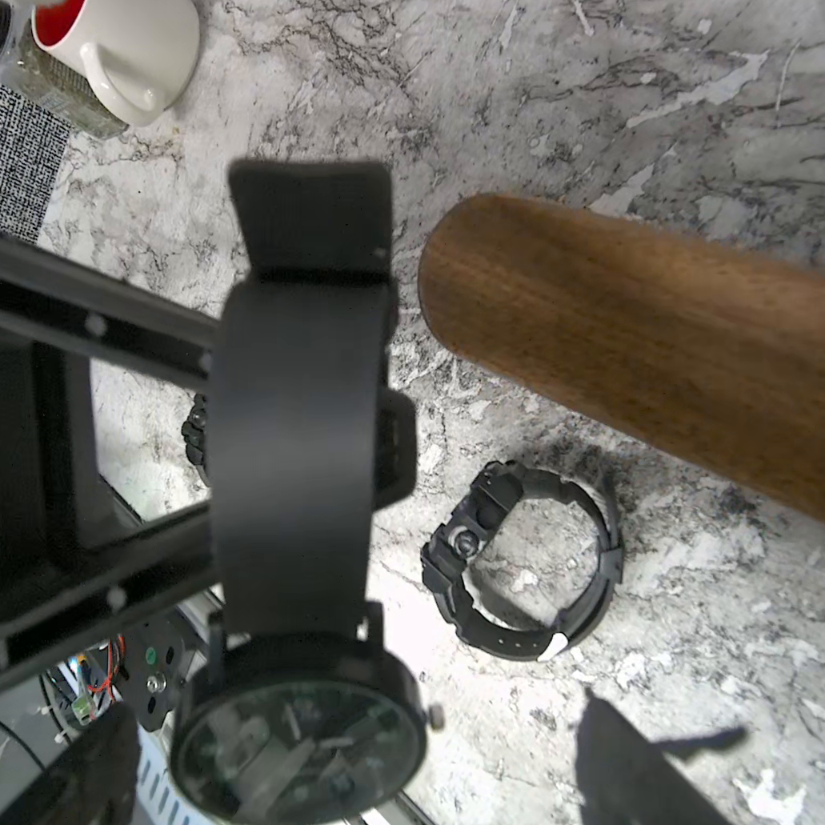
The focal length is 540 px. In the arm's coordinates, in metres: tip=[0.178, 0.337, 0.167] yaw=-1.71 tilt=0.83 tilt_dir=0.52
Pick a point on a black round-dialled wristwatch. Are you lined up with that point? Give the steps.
Black round-dialled wristwatch: pixel (301, 762)
Where the gripper would land, going straight down: (362, 737)
Error right in the picture ≈ -0.004 m
Error up in the picture ≈ -0.001 m
Picture right, in the arm's axes = (cos(yaw), sin(yaw)) = (cos(-1.71), sin(-1.71)) = (-0.139, -0.990)
Picture up, in the arm's axes = (-sin(yaw), cos(yaw)) = (0.990, -0.139)
Move = error right × picture right + error up × picture up = -0.004 × (-0.139, -0.990) + (-0.001) × (0.990, -0.139) = (0.000, 0.004) m
New position = tip + move = (0.178, 0.337) + (0.000, 0.004) = (0.178, 0.341) m
Length of the move = √(0.000² + 0.004²) = 0.004 m
Lined up (within 0.02 m)? 0.004 < 0.02, so yes
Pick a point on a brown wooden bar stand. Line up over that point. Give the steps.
Brown wooden bar stand: pixel (693, 354)
Where the gripper would land, going straight down: (362, 737)
Error right in the picture ≈ 0.052 m
Error up in the picture ≈ 0.074 m
Picture right, in the arm's axes = (cos(yaw), sin(yaw)) = (cos(-1.71), sin(-1.71)) = (-0.139, -0.990)
Picture up, in the arm's axes = (-sin(yaw), cos(yaw)) = (0.990, -0.139)
Move = error right × picture right + error up × picture up = 0.052 × (-0.139, -0.990) + 0.074 × (0.990, -0.139) = (0.066, -0.062) m
New position = tip + move = (0.178, 0.337) + (0.066, -0.062) = (0.244, 0.275) m
Length of the move = √(0.066² + (-0.062)²) = 0.091 m
Already lined up (within 0.02 m)? 0.091 ≥ 0.02, so no
